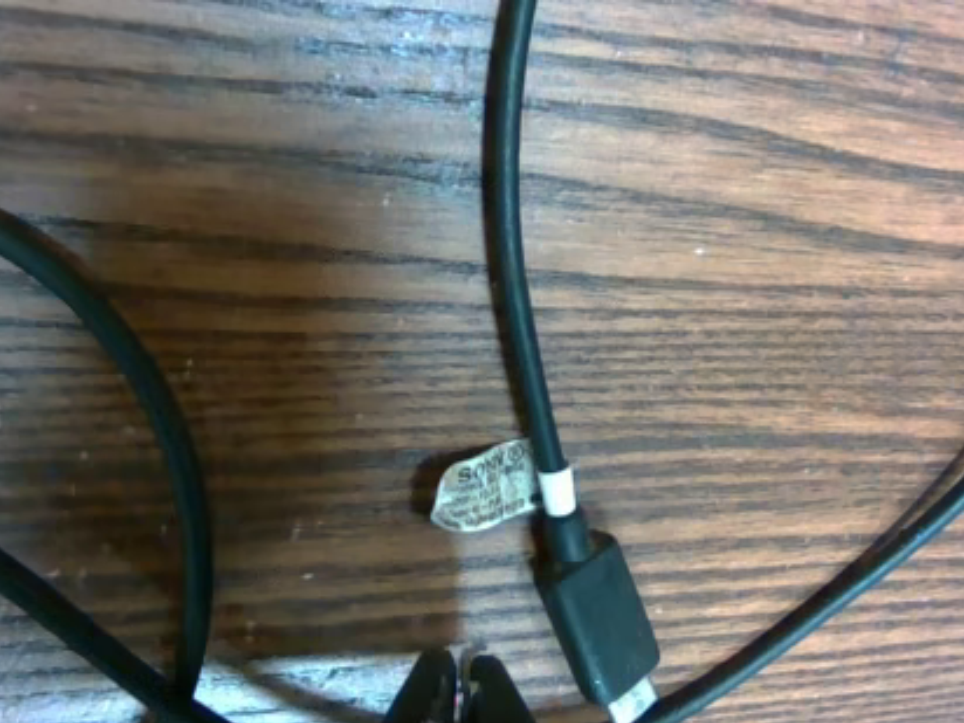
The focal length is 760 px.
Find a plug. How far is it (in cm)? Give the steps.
Pixel: (586, 583)
Endpoints: (555, 634), (640, 600)
Span in the image = √((640 - 555)² + (634 - 600)²) = 92 px
Real span ≈ 1.3 cm
Depth = focal length × real span / span in the image = 760 × 1.3 / 92 = 10.7 cm
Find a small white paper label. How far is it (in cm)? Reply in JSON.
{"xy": [485, 490], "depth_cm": 9.5}
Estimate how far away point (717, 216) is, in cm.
9.8
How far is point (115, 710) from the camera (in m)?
0.095
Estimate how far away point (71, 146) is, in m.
0.077
